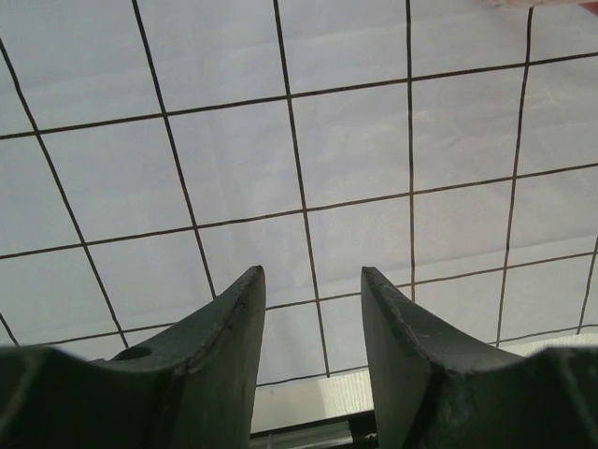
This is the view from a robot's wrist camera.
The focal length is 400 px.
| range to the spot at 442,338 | 0.079 meters. |
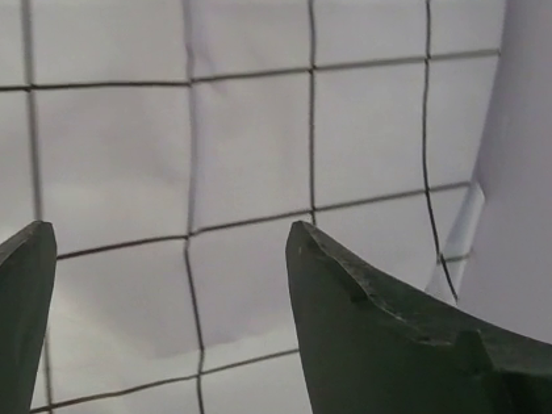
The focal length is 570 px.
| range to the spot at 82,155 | 0.264 meters. |
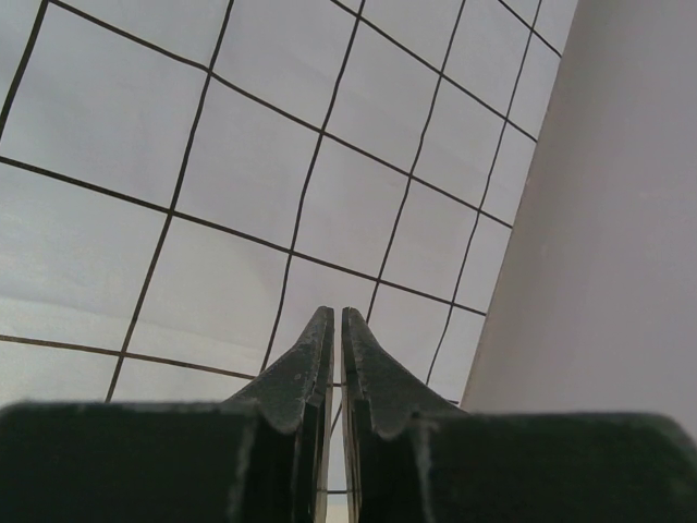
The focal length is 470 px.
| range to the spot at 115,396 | 0.257 meters. |
